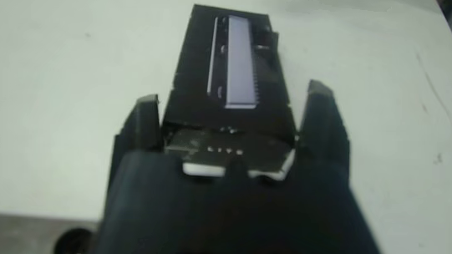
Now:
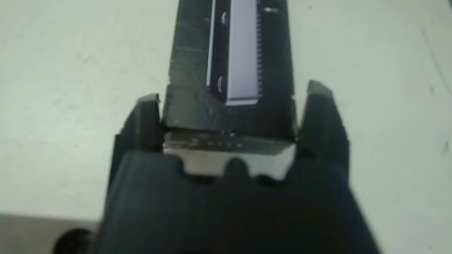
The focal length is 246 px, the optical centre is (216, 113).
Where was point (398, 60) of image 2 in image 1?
[390, 85]
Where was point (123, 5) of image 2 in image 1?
[159, 68]
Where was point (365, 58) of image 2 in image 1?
[356, 87]
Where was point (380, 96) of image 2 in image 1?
[371, 118]
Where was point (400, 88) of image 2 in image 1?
[391, 109]
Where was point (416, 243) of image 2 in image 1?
[407, 243]
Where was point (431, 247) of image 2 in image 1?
[422, 247]
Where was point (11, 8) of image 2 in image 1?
[86, 80]
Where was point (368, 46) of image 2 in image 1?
[360, 76]
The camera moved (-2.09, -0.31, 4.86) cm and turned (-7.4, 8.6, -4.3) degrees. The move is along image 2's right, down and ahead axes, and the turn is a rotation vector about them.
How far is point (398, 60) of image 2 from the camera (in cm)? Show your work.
Match in image 1: (390, 85)
Lens distortion: small
With the camera's turn undone = (390, 85) rotated by (7.4, -8.6, 4.3) degrees = (345, 67)
Disparity in x = 345 - 398 = -53 px
Pixels from centre = 345 - 216 = 129 px
Depth = (focal length * move right - pixels from centre * move ahead) / disparity = (246 * (-2.09) - 129 * 4.86) / (-53) = (-514.14 - 626.94) / (-53) = -1141.08 / (-53) = 21.5 cm
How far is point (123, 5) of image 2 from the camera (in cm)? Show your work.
Match in image 1: (159, 68)
Lens distortion: small
With the camera's turn undone = (159, 68) rotated by (7.4, -8.6, 4.3) degrees = (121, 25)
Disparity in y = 25 - 5 = 20 px
Pixels from centre = 25 - 113 = -88 px
Depth = (focal length * move down - pixels from centre * move ahead) / disparity = (246 * (-0.31) - (-88) * 4.86) / 20 = (-76.26 - (-427.68)) / 20 = 351.42 / 20 = 17.6 cm
